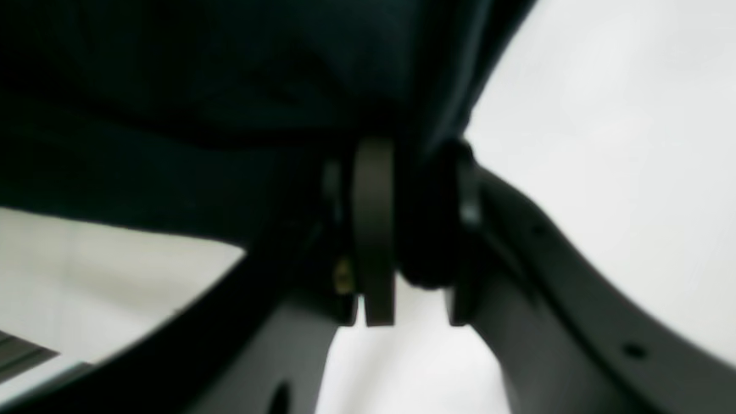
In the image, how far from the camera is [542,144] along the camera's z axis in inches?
4.37

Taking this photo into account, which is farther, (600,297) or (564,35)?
(564,35)

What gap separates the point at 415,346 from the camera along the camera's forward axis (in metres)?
0.138

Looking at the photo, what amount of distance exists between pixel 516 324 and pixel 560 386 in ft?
0.043

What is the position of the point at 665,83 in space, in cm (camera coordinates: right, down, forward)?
(6.7, -2.8, 9.8)

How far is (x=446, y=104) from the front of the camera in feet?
0.351

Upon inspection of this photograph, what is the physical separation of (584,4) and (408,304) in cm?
9.1

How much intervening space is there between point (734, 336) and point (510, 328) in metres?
0.070

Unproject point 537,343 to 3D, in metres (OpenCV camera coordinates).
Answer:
(0.025, 0.020, 0.068)

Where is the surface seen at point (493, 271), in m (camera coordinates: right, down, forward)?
(0.022, 0.011, 0.080)

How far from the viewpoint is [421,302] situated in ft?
0.438

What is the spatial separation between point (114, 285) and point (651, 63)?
0.189m

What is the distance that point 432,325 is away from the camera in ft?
0.440

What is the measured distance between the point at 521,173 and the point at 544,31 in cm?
3.4

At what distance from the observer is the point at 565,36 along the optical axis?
10.3cm

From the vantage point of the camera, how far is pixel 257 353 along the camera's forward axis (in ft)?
0.207

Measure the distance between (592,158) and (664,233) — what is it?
0.081ft

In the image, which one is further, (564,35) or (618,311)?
(564,35)

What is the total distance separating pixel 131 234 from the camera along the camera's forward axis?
0.569ft

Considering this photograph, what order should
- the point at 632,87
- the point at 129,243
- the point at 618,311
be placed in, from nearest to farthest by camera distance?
the point at 618,311 → the point at 632,87 → the point at 129,243

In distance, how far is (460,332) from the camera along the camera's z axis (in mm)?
131

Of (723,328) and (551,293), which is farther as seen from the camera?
(723,328)

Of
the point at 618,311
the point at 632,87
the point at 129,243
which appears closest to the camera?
the point at 618,311
